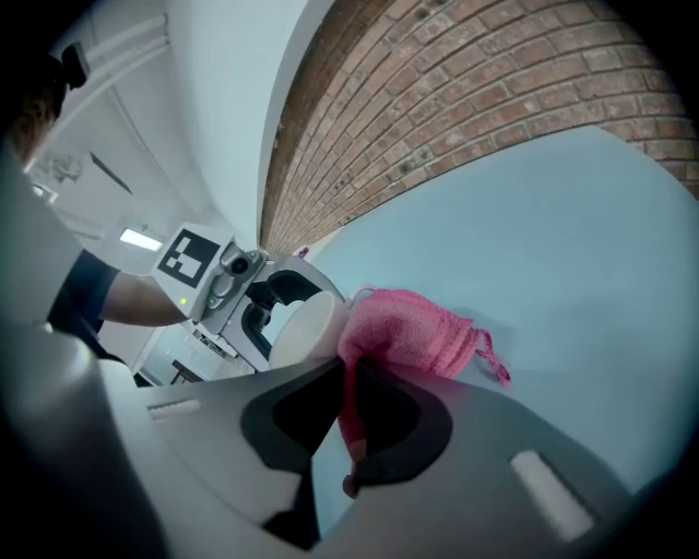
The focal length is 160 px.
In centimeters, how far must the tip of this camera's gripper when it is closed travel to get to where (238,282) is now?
12.7

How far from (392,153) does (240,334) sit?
686mm

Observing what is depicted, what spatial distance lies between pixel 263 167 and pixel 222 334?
1.202 meters

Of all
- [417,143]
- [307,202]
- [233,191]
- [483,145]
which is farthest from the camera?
[233,191]

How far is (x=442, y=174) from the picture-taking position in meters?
0.470

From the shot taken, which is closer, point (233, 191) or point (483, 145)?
point (483, 145)

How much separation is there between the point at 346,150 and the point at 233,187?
4.880 ft

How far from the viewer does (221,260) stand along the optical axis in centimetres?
13.7

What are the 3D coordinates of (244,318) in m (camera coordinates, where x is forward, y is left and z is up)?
(0.146, 0.107, -0.041)

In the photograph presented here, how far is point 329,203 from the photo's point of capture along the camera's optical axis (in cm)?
98.0

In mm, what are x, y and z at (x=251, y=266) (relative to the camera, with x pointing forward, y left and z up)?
(158, 105, 11)

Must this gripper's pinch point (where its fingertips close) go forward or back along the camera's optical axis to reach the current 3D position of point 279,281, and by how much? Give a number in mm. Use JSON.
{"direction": "forward", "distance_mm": 65}

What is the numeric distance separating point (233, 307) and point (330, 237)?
0.985 meters

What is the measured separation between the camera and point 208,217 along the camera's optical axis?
9.658ft

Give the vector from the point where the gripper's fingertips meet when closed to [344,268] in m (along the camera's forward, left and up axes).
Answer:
(0.361, 0.013, 0.079)

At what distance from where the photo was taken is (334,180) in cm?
80.1

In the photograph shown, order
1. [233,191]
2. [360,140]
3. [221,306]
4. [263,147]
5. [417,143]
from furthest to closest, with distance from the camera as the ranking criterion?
1. [233,191]
2. [263,147]
3. [360,140]
4. [417,143]
5. [221,306]

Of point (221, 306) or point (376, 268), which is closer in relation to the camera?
point (221, 306)

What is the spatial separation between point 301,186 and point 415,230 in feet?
3.157

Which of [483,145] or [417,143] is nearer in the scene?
[483,145]

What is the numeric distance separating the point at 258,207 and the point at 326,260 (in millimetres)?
1347

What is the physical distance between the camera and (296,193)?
1.111 m

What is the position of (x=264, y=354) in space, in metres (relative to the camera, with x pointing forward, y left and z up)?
(0.134, 0.080, -0.071)

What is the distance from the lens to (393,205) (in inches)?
23.10

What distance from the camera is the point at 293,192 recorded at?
1.117 m

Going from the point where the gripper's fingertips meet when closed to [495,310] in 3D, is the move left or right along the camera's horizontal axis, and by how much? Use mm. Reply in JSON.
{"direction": "right", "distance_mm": 135}

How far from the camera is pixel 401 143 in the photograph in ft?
1.539
